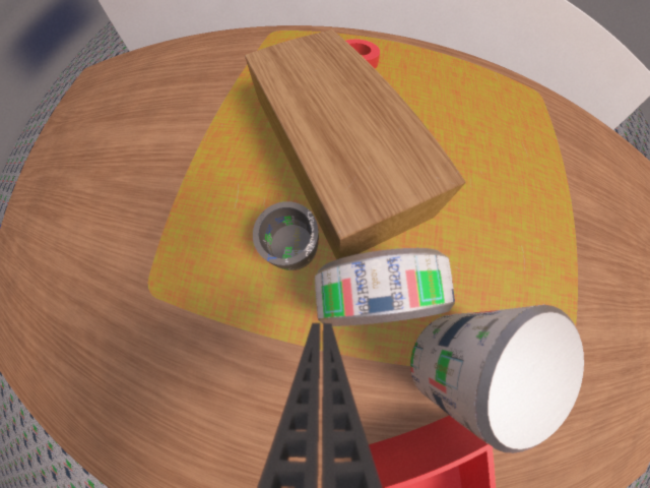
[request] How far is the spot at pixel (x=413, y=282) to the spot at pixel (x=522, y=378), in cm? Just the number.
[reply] 7.0
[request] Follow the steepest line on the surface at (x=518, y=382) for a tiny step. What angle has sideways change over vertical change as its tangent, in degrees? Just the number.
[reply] 90
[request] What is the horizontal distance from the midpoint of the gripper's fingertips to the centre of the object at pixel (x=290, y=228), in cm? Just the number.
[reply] 6.8
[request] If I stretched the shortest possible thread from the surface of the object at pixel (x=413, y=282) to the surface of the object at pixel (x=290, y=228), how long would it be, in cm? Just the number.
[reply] 1.5
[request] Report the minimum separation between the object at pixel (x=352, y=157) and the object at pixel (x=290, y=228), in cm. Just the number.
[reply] 0.4
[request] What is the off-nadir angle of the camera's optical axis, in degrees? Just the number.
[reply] 16
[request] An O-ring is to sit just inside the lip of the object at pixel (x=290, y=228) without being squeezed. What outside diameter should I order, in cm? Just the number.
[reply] 3.8
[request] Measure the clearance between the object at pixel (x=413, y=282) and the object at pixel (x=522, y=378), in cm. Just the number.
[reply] 1.0
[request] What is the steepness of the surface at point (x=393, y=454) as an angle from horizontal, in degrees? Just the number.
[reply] 90
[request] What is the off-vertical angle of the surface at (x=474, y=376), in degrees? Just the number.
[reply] 1
